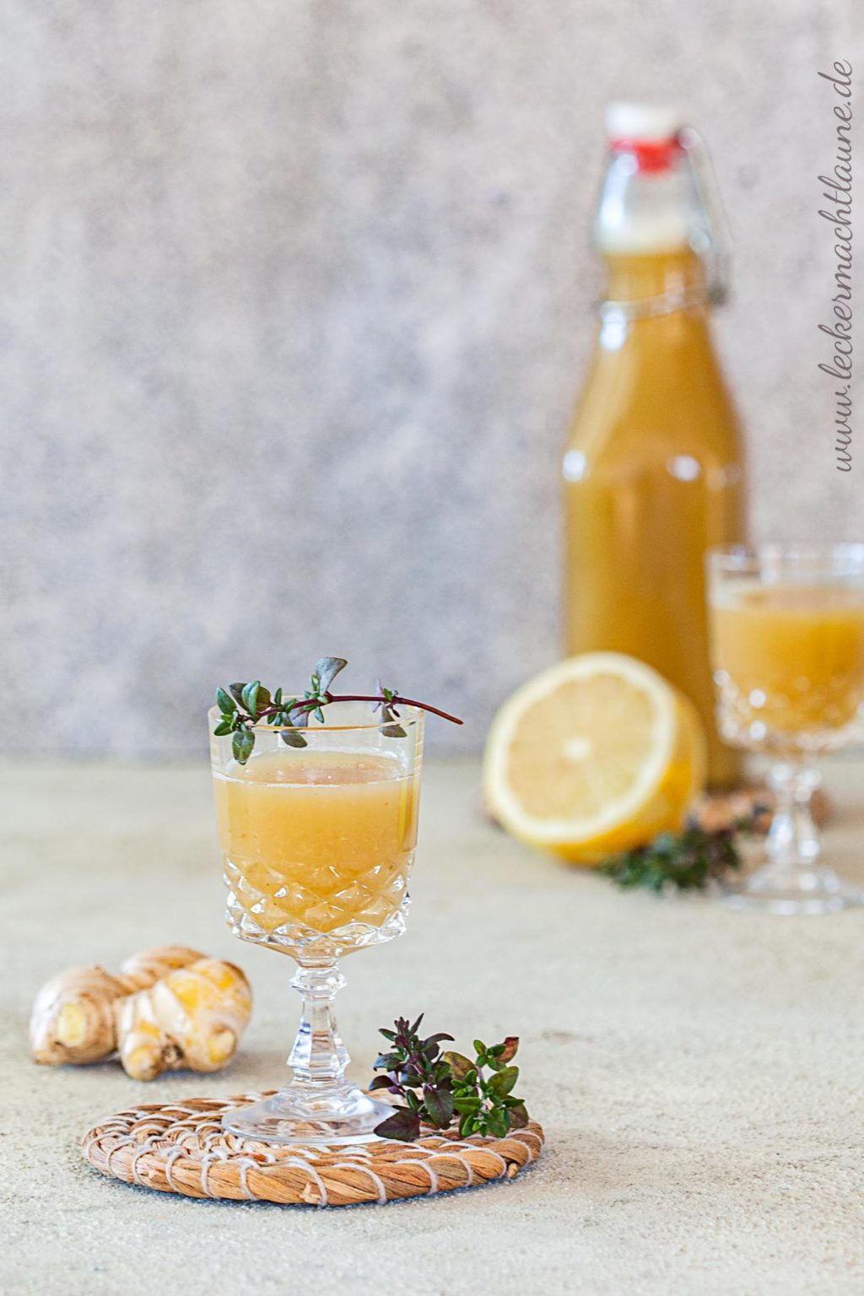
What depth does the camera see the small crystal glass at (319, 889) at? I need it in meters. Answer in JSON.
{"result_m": 0.575}

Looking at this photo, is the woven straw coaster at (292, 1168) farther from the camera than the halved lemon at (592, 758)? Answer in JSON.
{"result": false}

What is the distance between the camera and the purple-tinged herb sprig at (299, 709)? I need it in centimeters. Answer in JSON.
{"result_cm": 57.1}

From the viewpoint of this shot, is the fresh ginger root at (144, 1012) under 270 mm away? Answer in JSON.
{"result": false}

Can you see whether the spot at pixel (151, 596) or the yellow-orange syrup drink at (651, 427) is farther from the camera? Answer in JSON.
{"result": "spot at pixel (151, 596)"}

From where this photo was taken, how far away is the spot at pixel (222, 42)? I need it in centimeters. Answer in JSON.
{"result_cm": 108.9}

